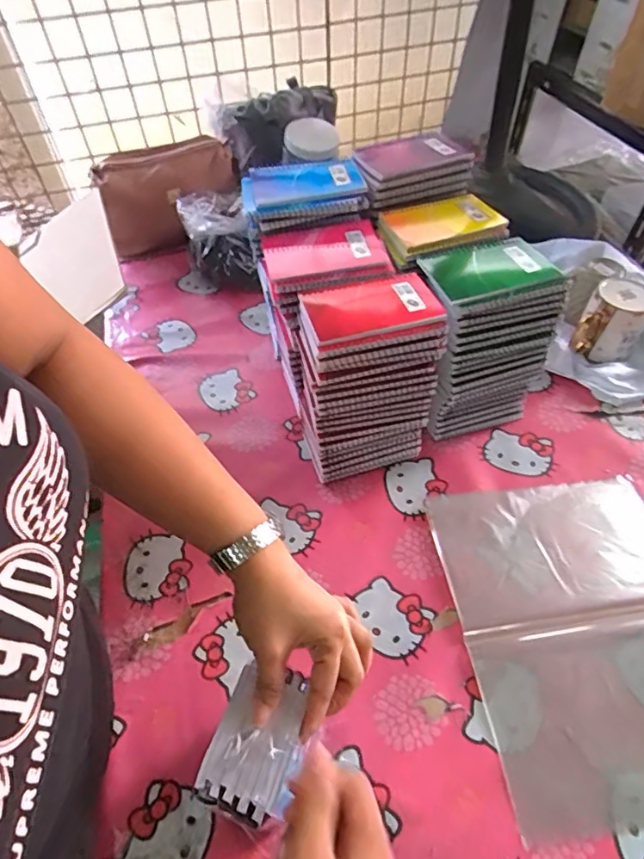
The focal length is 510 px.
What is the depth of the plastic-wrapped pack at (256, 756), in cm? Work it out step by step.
Opposite edges: (294, 671), (235, 817)
Real size ~ 11.0 cm
Size in pixels = sqrt((294 - 235)**2 + (817 - 671)**2) = 157 px
Distance from the camera = focal length * real size / size in pixels = 510 * 11.0 / 157 = 35.7 cm
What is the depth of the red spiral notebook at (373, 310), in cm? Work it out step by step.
Opposite edges: (305, 333), (441, 303)
Real size ~ 14.2 cm
Size in pixels = sqrt((441 - 305)**2 + (333 - 303)**2) = 139 px
Distance from the camera = focal length * real size / size in pixels = 510 * 14.2 / 139 = 52.1 cm
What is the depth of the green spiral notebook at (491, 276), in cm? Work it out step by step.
Opposite edges: (417, 261), (565, 280)
Real size ~ 16.3 cm
Size in pixels = sqrt((565 - 417)**2 + (280 - 261)**2) = 149 px
Distance from the camera = focal length * real size / size in pixels = 510 * 16.3 / 149 = 55.8 cm
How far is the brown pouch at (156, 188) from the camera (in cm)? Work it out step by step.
Opposite edges: (105, 212), (235, 176)
Real size ~ 23.8 cm
Size in pixels = sqrt((235 - 105)**2 + (212 - 176)**2) = 135 px
Distance from the camera = focal length * real size / size in pixels = 510 * 23.8 / 135 = 89.9 cm
